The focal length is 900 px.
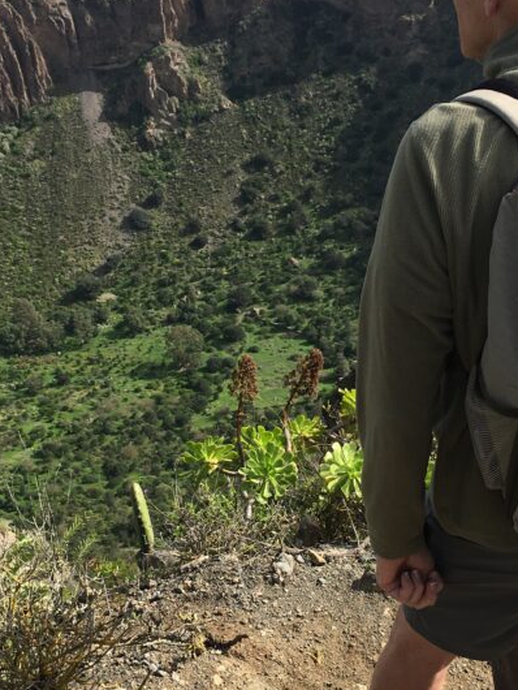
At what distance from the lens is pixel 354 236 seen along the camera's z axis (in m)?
30.5

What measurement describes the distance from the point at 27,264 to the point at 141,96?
10741 mm

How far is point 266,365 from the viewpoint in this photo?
81.5ft

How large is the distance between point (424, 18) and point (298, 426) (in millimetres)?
36691

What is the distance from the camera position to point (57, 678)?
2.23 metres

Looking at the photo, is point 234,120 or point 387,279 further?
point 234,120

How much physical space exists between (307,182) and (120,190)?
755 cm

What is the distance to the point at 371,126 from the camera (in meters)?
34.1

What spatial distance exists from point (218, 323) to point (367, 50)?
16.5 metres

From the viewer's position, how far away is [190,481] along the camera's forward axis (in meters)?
4.39

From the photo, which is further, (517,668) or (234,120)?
(234,120)

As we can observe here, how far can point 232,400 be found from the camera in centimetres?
2367

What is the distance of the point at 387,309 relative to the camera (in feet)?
4.53

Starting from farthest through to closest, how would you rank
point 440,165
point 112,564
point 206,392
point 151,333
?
point 151,333 → point 206,392 → point 112,564 → point 440,165

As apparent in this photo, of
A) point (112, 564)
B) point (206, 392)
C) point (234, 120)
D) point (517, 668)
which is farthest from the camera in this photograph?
point (234, 120)

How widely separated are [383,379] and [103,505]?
15.8 m

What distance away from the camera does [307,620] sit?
2882 mm

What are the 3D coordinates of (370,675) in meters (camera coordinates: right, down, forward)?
(0.33, 0.99, 2.69)

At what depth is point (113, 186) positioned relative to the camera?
1398 inches

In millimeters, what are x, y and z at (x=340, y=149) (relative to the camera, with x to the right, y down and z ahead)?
(3074, -7393, 33888)

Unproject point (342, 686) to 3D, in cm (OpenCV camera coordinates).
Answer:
(24, 99, 261)

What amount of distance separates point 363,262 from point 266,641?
26934mm

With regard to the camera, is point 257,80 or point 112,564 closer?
point 112,564
